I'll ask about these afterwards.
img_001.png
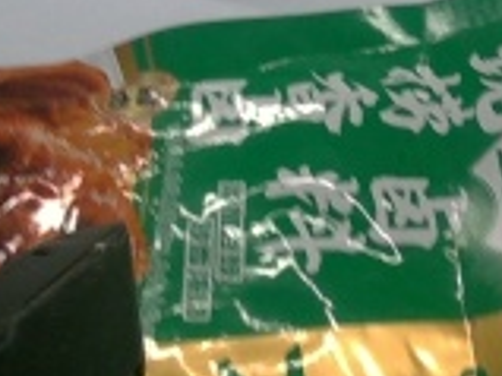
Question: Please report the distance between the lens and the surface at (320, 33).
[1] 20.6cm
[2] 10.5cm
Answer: [1]

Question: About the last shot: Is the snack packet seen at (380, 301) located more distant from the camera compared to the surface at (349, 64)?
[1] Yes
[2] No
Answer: [2]

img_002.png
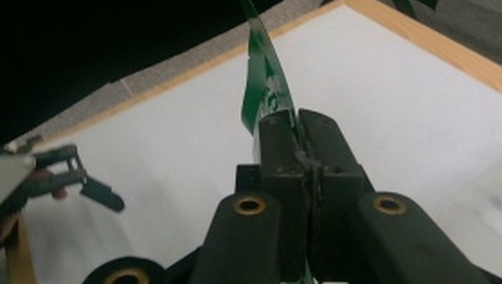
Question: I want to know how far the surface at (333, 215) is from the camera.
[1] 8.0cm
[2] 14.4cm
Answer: [1]

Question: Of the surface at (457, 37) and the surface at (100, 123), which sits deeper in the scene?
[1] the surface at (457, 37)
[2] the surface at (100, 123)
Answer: [1]

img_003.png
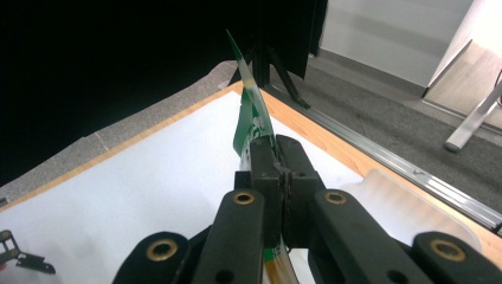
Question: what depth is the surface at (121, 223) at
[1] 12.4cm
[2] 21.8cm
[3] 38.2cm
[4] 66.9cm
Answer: [3]

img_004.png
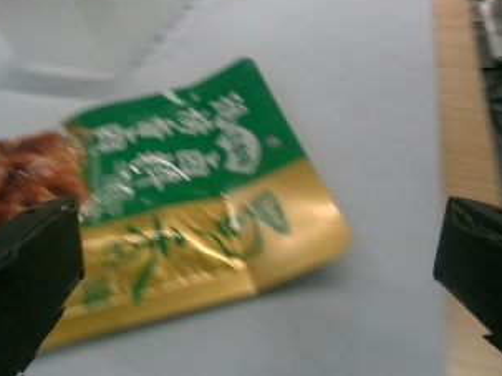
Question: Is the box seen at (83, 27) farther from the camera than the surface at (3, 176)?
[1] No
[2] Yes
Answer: [2]

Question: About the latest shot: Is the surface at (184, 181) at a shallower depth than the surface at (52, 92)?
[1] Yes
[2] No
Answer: [1]

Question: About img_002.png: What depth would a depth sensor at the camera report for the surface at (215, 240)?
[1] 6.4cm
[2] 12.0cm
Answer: [1]

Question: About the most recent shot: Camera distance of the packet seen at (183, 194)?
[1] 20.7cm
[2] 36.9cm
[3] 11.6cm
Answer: [1]

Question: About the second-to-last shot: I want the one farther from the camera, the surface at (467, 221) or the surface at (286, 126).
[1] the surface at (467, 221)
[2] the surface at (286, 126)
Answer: [2]

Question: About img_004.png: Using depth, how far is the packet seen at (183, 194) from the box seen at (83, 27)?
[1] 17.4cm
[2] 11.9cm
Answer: [1]

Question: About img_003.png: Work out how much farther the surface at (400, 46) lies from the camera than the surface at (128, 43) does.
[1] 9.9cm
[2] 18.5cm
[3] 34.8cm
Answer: [3]

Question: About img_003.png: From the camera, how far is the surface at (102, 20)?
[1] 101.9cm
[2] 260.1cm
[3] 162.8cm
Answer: [1]

